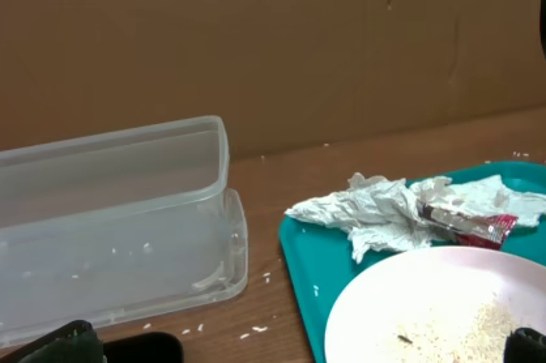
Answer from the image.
[INFO] the white plate at (x=413, y=280) lateral side vs the fingertips: right
[INFO] forward distance from the fingertips along the gripper's axis to the white plate at (x=413, y=280) (meters): 0.195
